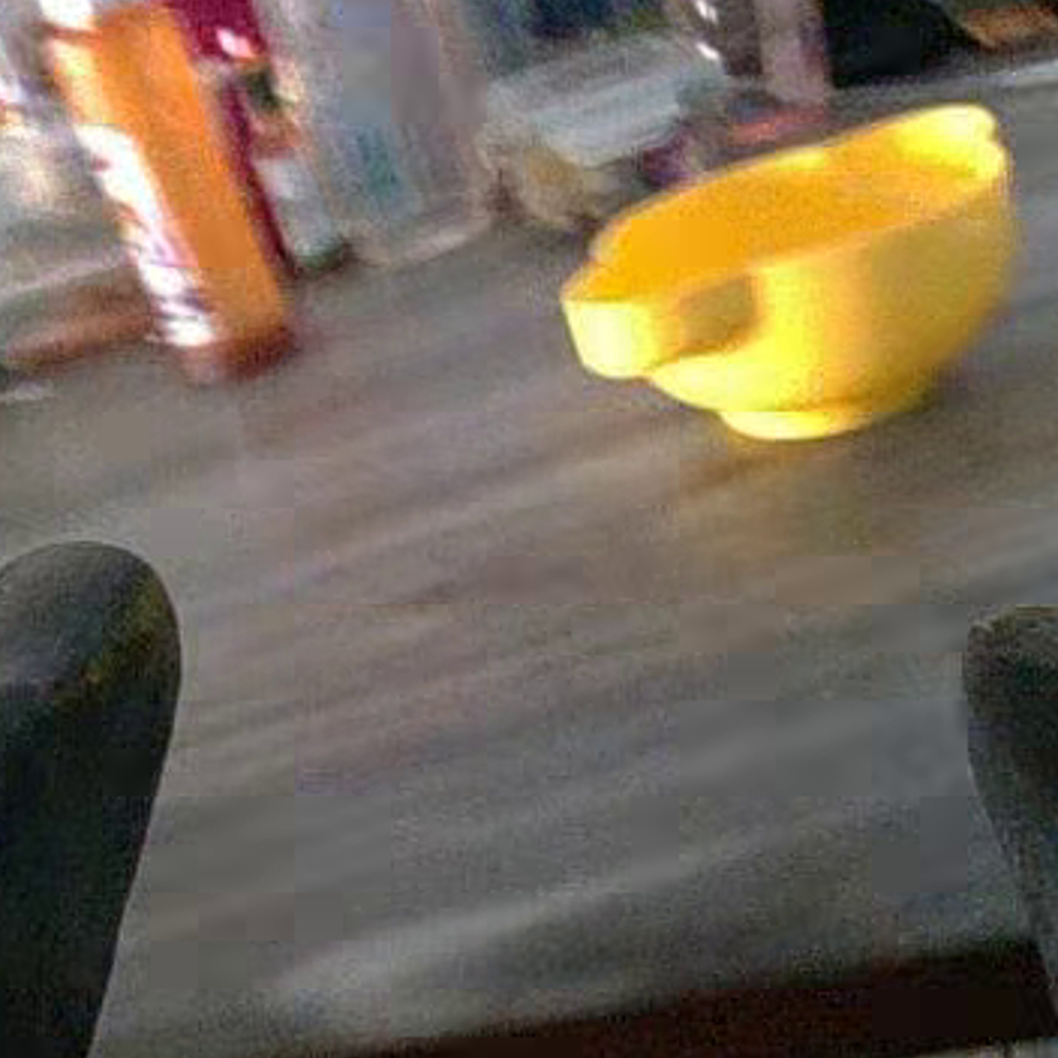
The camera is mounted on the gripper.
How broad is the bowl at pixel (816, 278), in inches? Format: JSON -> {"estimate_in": 4.0}
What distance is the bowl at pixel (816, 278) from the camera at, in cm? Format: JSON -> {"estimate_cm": 26.0}
